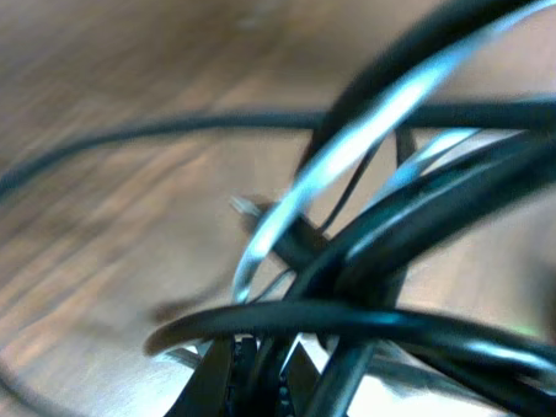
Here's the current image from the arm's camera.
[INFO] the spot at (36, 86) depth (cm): 25.1
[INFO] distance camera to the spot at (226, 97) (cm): 31.2
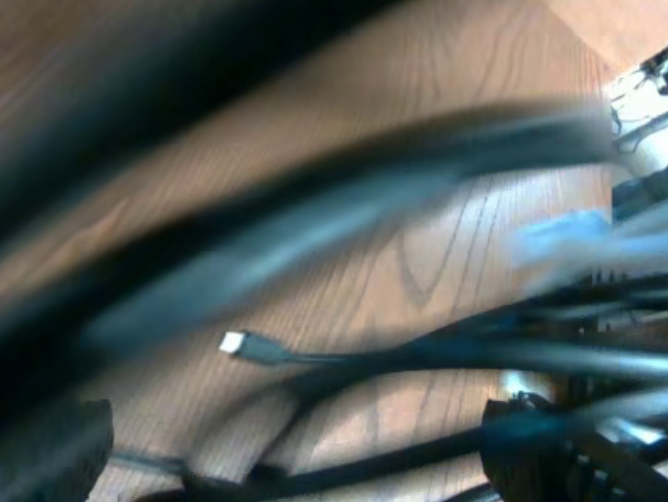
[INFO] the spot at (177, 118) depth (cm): 35.1
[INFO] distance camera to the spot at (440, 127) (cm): 52.1
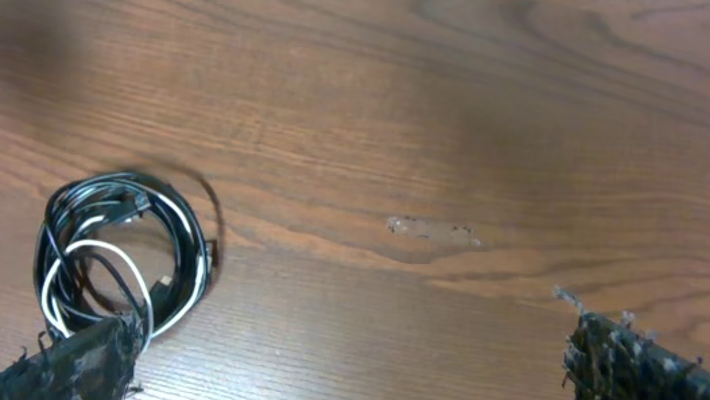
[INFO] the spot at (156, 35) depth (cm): 40.8
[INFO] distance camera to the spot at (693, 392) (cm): 6.4
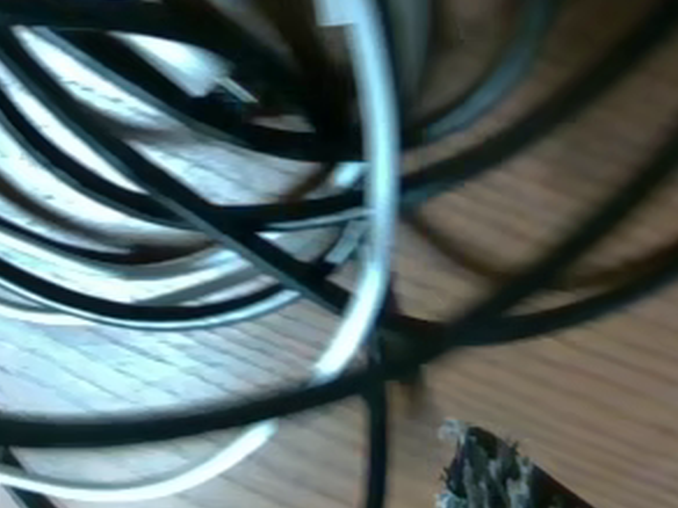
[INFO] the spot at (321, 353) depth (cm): 15.1
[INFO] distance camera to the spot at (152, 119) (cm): 12.6
